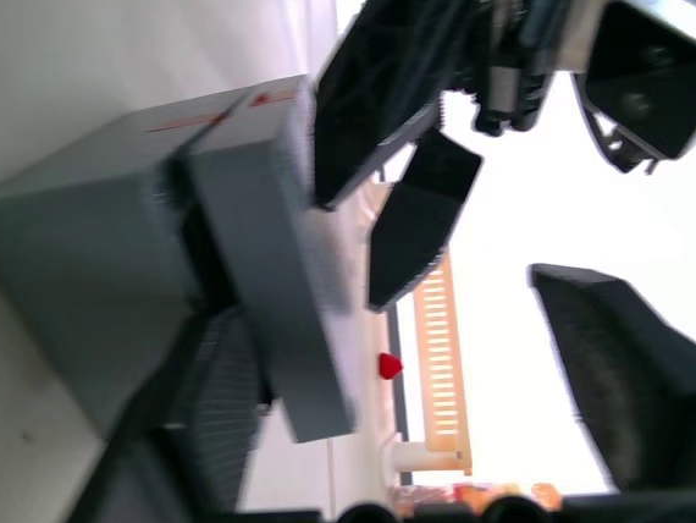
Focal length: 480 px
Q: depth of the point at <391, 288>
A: Roughly 15.9 cm
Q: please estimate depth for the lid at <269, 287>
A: Roughly 9.3 cm
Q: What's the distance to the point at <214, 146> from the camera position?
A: Roughly 8.4 cm
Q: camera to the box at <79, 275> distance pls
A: Roughly 8.6 cm
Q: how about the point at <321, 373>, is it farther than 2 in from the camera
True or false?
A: True
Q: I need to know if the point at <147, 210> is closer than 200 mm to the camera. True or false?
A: True
